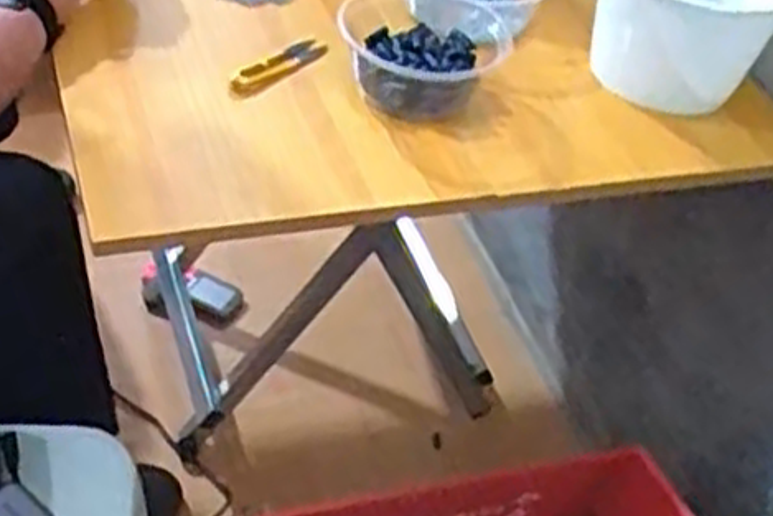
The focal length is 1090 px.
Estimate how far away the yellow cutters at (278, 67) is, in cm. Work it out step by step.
Opposite edges: (230, 90), (324, 44)
Real span ≈ 9.0 cm
Apparent span = √((324 − 230)² + (90 − 44)²) = 105 px
Depth = focal length × real span / apparent span = 1090 × 9.0 / 105 = 93.4 cm
